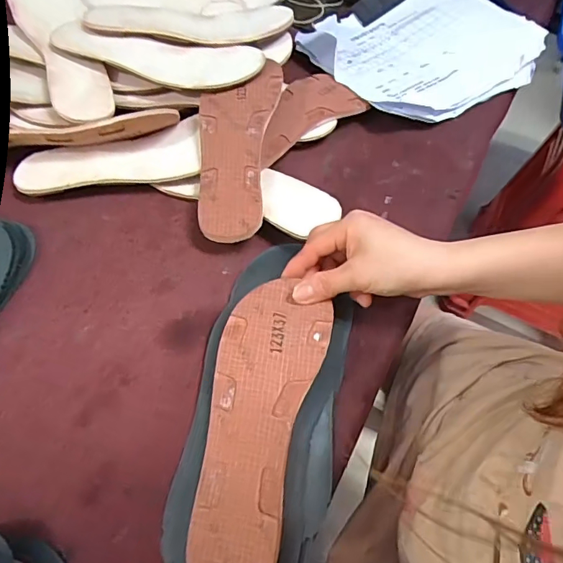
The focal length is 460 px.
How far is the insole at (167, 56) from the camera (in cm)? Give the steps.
Opposite edges: (50, 39), (262, 69)
True size ≈ 23.1 cm
Size in the image = √((262 - 50)² + (69 - 39)²) = 214 px
Distance from the camera = focal length × true size / size in the image = 460 × 23.1 / 214 = 49.7 cm
